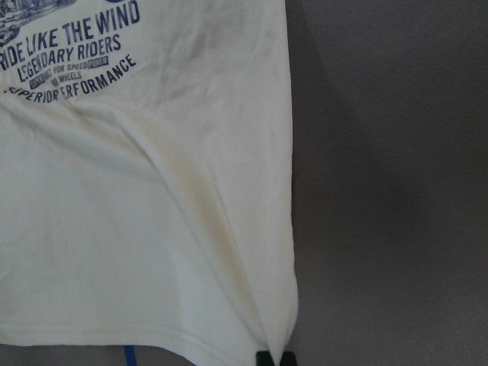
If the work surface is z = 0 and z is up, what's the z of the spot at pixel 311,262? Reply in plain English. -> The spot at pixel 311,262 is 0.000 meters above the work surface.
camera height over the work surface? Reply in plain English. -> The camera is 0.246 meters above the work surface.
